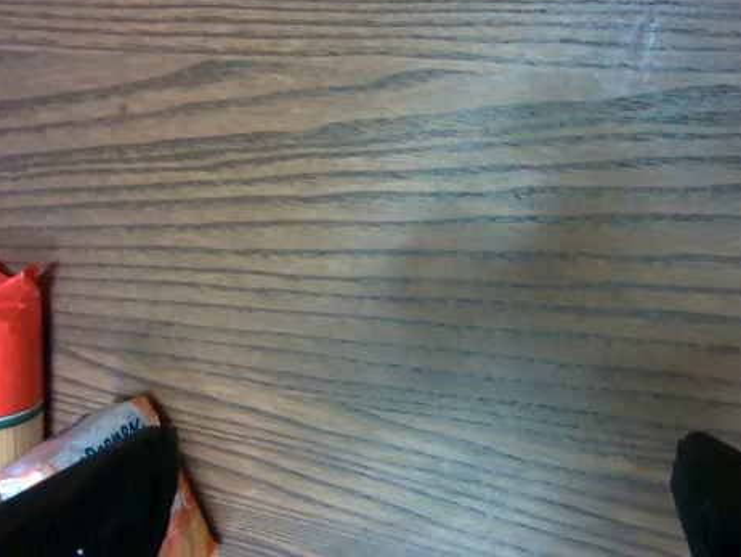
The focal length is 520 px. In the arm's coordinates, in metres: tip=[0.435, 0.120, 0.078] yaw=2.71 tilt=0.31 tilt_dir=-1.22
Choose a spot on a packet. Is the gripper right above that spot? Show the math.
Packet: at (105, 427)
Spot straight below the gripper: (482, 321)
Error right in the image ≈ -0.137 m
Error up in the image ≈ -0.045 m
Image right, in the arm's axes = (cos(yaw), sin(yaw)) = (cos(2.71), sin(2.71)) = (-0.908, 0.418)
Image up, in the arm's axes = (-sin(yaw), cos(yaw)) = (-0.418, -0.908)
Move = error right × image right + error up × image up = -0.137 × (-0.908, 0.418) + (-0.045) × (-0.418, -0.908) = (0.143, -0.016) m
New position = tip + move = (0.435, 0.120) + (0.143, -0.016) = (0.578, 0.104) m
Length of the move = √(0.143² + (-0.016)²) = 0.144 m
Lined up (within 0.02 m)? 0.144 ≥ 0.02, so no
